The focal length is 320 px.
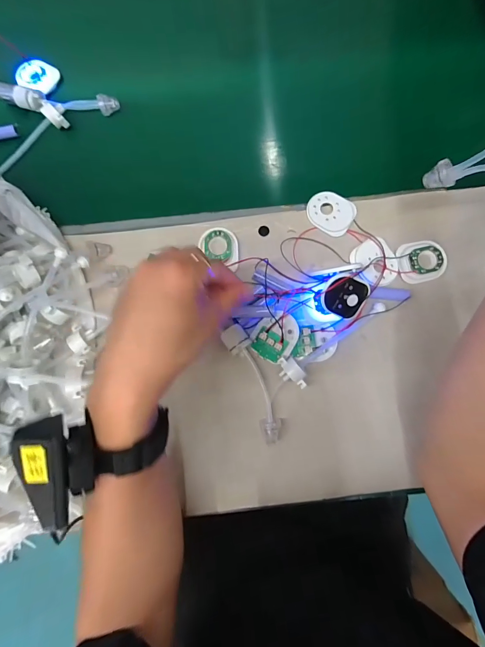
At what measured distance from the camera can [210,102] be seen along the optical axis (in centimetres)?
63.0

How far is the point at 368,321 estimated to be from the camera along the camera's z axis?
1.191 feet

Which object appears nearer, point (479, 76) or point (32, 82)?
point (32, 82)

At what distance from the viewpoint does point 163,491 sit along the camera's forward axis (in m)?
0.30

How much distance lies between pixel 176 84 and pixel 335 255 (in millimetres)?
491

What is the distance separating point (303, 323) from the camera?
0.37 meters

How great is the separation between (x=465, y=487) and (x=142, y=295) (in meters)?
0.31

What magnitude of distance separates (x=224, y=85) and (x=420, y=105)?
1.438ft

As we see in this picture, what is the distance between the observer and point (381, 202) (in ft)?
1.23

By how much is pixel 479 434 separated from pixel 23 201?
0.52m

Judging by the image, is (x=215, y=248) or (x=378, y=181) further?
(x=378, y=181)

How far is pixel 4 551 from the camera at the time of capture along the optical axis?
349mm

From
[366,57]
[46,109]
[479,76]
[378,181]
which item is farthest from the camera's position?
[378,181]

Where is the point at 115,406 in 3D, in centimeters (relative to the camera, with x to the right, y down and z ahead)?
(-8.3, 5.4, 22.3)

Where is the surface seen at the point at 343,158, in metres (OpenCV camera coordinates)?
(0.282, -0.461, 0.842)

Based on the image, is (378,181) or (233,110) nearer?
(233,110)

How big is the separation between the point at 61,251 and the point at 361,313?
1.081 ft

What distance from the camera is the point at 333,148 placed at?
0.83 m

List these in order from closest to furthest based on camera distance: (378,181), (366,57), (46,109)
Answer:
(46,109) < (366,57) < (378,181)

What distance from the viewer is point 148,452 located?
242 mm

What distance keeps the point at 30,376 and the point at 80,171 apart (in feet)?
1.27

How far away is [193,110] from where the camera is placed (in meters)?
0.63

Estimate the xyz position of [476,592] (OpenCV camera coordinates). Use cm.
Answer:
(18.2, 20.7, 24.7)
